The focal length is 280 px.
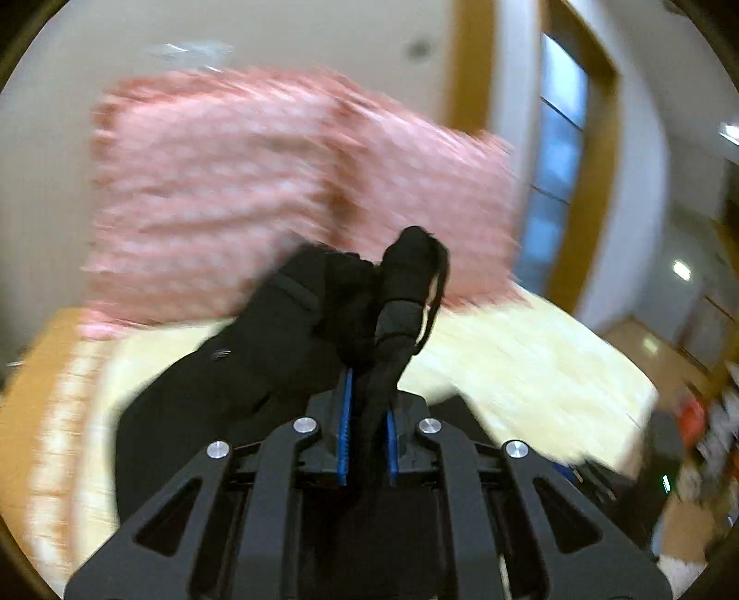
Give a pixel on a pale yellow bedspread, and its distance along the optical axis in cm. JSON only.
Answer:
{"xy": [531, 360], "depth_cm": 44.0}

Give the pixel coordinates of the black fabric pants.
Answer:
(277, 342)

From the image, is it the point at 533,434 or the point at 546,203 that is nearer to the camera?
the point at 533,434

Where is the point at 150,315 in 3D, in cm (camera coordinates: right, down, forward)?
(-35.8, 2.2, 36.7)

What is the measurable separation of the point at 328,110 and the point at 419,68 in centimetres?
28.2

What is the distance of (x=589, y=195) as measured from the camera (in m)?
1.277

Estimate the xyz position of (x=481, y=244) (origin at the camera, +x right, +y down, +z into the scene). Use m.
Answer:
(0.235, -0.118, 0.548)

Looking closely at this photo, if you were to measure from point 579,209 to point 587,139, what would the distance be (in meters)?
0.502

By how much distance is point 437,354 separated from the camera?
42.8 centimetres

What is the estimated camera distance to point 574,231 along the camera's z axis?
1410 millimetres

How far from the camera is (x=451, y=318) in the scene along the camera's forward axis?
542 millimetres

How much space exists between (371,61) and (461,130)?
0.952ft

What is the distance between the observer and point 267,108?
0.377 m

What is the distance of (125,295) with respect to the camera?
336 millimetres

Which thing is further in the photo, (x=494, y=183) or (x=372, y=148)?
(x=494, y=183)

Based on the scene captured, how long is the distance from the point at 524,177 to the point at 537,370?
67.0 centimetres

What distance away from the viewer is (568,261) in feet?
4.841

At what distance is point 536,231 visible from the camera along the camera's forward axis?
4.598 ft

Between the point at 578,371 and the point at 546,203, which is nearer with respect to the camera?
the point at 578,371
